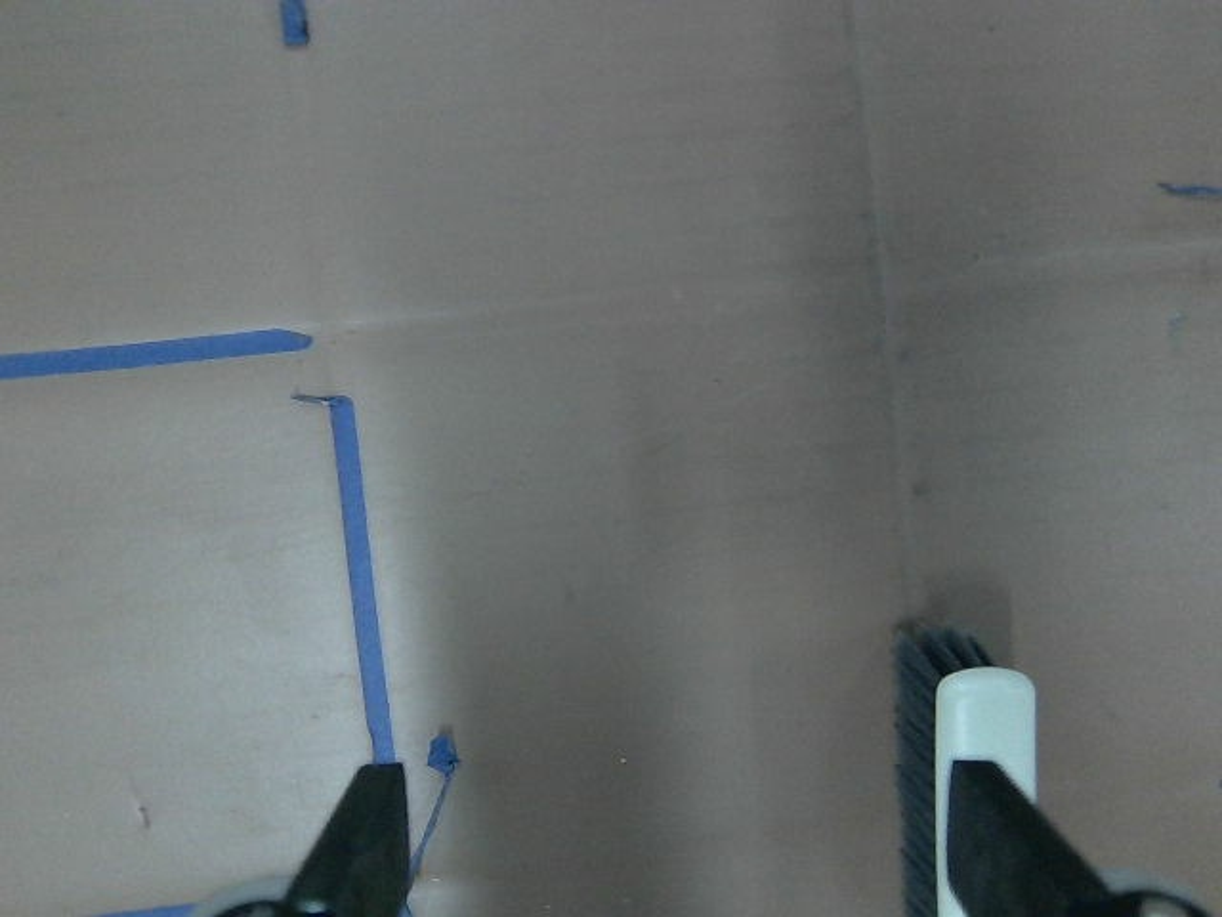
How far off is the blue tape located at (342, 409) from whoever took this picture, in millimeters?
Approximately 376 mm

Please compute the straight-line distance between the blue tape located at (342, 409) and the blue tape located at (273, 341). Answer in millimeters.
Approximately 40 mm

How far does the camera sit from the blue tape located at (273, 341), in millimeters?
Approximately 373 mm

